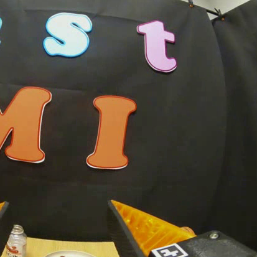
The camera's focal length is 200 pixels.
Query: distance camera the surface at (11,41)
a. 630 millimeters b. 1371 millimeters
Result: a
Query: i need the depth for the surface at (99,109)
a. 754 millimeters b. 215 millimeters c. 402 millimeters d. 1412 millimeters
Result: a
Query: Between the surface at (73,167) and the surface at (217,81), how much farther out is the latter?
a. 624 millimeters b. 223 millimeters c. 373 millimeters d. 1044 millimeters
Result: b
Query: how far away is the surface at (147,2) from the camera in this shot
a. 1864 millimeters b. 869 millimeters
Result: b
